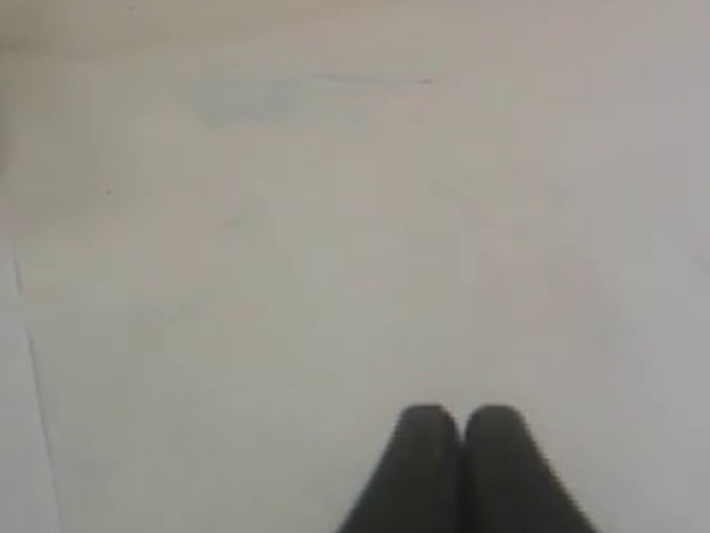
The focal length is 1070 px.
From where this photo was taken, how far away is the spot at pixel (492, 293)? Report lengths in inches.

14.4 inches

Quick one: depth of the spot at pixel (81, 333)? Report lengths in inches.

14.2 inches

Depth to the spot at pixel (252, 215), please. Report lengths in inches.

15.9 inches

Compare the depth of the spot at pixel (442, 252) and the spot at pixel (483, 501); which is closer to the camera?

the spot at pixel (483, 501)

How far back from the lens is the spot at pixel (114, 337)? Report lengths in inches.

14.1 inches

